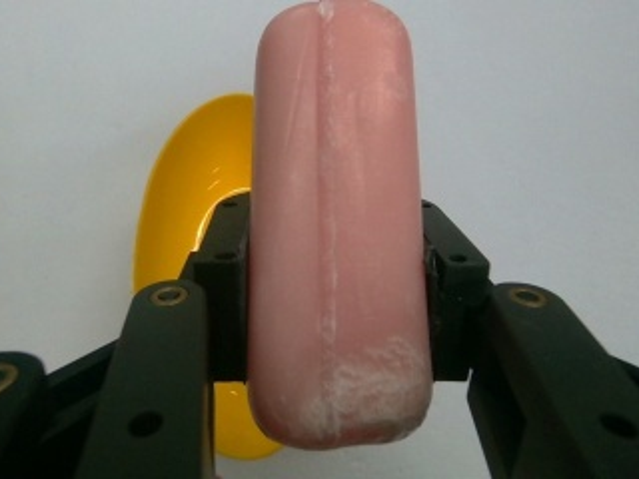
Along the camera's viewing axis, the yellow bowl at pixel (192, 200) is 16.9 cm out.
Comparing how far point (458, 346) and point (526, 154) are from the camera, the farther is point (526, 154).
The distance between the lens and point (126, 234) is 19.7 cm.
Point (170, 432) is at a depth of 5.0 cm.
The segment joining point (458, 346) and the yellow bowl at pixel (192, 200) has a length of 11.9 cm.
The vector from point (34, 312) to point (526, 154) has a length of 25.4 cm.
